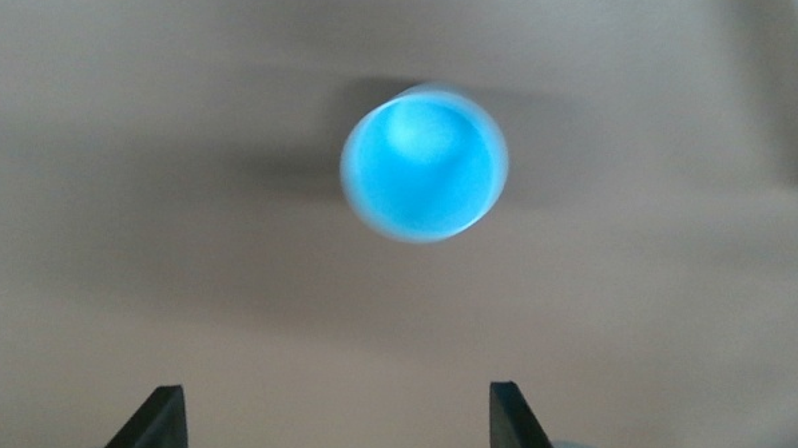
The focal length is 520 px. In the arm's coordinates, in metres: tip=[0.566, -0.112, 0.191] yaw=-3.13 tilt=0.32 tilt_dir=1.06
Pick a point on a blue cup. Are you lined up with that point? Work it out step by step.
Blue cup: pixel (425, 158)
Spot straight below the gripper: (390, 216)
Gap right in the picture ≈ 0.016 m
Gap up in the picture ≈ 0.017 m
Picture right, in the arm's axes = (cos(yaw), sin(yaw)) = (cos(-3.13), sin(-3.13)) = (-1.000, -0.012)
Picture up, in the arm's axes = (-sin(yaw), cos(yaw)) = (0.012, -1.000)
Move = gap right × picture right + gap up × picture up = 0.016 × (-1.000, -0.012) + 0.017 × (0.012, -1.000) = (-0.016, -0.017) m
Target = tip + move = (0.566, -0.112) + (-0.016, -0.017) = (0.550, -0.129) m
Length of the move = √((-0.016)² + (-0.017)²) = 0.023 m
Lined up (within 0.02 m)? 0.023 ≥ 0.02, so no
